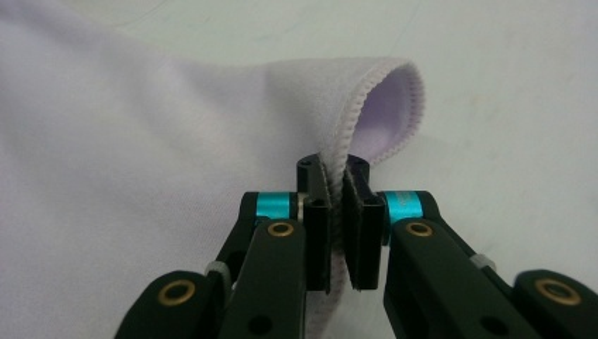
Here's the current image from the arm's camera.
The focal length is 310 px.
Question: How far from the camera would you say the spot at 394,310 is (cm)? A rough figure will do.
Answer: 7 cm

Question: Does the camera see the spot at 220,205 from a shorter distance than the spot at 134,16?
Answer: Yes

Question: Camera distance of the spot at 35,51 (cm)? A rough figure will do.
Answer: 22 cm

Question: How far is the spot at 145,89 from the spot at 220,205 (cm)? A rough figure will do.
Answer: 10 cm

